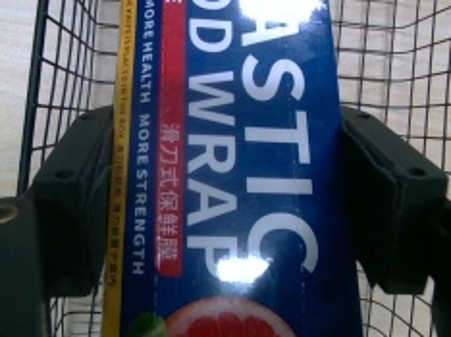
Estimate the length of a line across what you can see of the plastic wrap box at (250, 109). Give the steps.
True span: about 4.3 cm
Opposite edges: (114, 109), (340, 109)
Apparent span = 340 - 114 = 226 px
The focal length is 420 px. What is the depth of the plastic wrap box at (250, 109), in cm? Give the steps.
Depth = focal length * true span / apparent span = 420 * 4.3 / 226 = 8.0 cm
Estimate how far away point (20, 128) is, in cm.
18.8
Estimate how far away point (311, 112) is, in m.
0.079
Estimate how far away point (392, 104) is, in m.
0.197
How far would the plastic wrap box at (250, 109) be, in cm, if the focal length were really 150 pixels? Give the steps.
Depth = focal length * true span / apparent span = 150 * 4.3 / 226 = 2.9 cm
